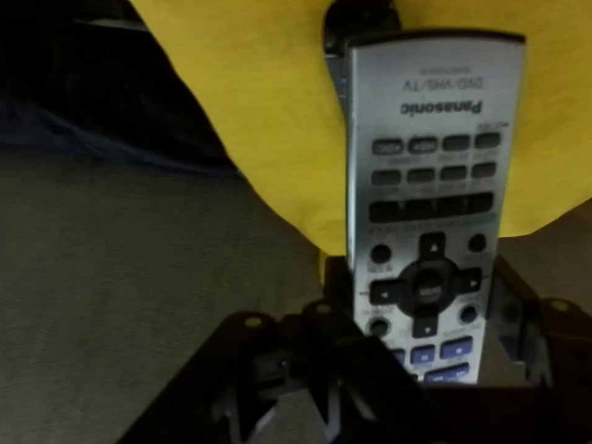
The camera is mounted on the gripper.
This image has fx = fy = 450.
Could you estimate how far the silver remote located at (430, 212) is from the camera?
Looking through the camera, the silver remote located at (430, 212) is about 13.8cm away.

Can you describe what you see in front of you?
A Panasonic remote control appears upside down between the dark fingers of my gripper. Behind it is something bright yellow that looks like fabric, with a plain greyish-brown surface at the lower left and a dark, shadowy object at the upper left.

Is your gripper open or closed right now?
Partly open

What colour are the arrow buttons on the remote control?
Black

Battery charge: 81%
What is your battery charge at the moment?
My battery charge is 81%.

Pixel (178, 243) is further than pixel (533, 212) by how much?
Relative to the camera, pixel (178, 243) is deeper than pixel (533, 212) by 17.4cm.

